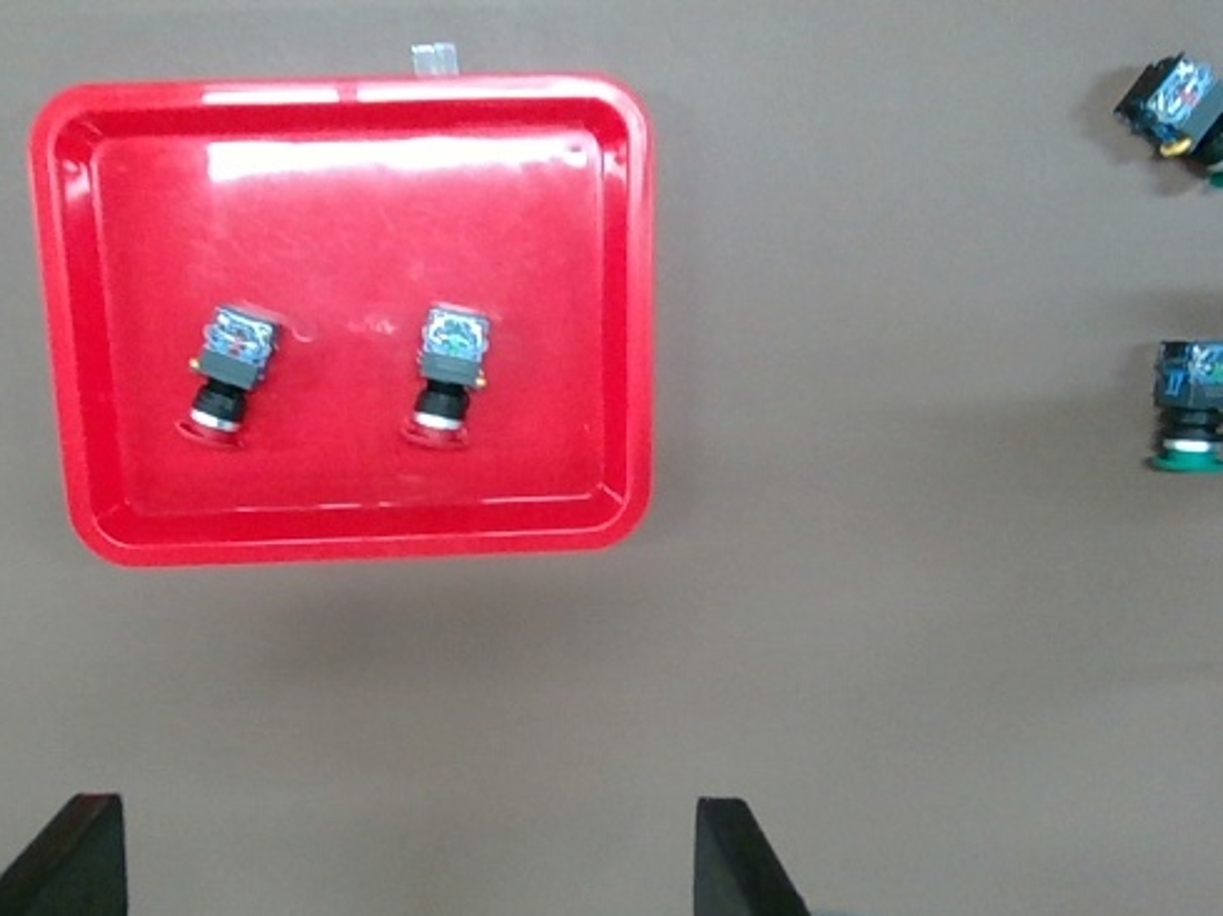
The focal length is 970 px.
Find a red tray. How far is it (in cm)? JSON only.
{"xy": [343, 205], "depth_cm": 54.4}
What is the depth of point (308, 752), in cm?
60.8
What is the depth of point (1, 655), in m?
0.586
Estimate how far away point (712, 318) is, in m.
0.568
